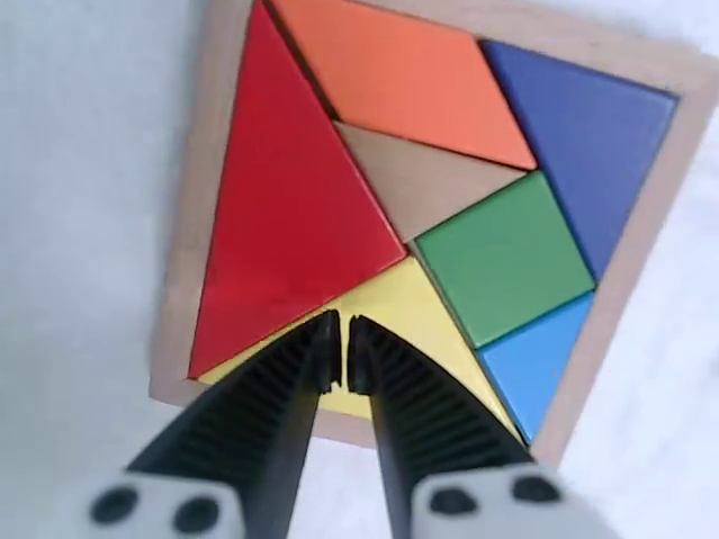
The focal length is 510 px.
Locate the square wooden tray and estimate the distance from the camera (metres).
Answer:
(179, 295), 0.135 metres

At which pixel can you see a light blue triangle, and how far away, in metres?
(544,359), 0.136 metres

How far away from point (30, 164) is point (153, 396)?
6.9 cm

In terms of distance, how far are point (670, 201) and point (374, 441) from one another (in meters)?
0.101

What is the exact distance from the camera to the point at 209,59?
12.2 centimetres

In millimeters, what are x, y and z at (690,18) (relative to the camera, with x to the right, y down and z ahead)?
(82, -62, 124)

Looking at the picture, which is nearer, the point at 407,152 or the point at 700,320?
the point at 407,152

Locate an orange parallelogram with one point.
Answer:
(398, 73)

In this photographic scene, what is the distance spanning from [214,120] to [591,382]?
121mm

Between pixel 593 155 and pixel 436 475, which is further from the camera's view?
pixel 593 155

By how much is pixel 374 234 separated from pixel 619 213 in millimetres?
61

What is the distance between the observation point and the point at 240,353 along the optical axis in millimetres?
138

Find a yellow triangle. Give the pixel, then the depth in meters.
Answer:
(410, 314), 0.135 meters

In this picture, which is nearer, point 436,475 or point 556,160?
point 436,475

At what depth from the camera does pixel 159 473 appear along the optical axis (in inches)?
3.21

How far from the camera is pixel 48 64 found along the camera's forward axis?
0.414ft

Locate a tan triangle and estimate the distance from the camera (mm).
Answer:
[420, 179], 124 mm

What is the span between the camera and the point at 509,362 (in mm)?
136

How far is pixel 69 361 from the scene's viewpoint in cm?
14.5

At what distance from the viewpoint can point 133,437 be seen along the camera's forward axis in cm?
15.1

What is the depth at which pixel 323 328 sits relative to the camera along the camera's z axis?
0.399ft

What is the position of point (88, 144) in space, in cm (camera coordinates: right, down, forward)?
(-6.9, -3.2, 13.1)

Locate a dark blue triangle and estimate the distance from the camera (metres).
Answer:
(585, 123), 0.120 metres
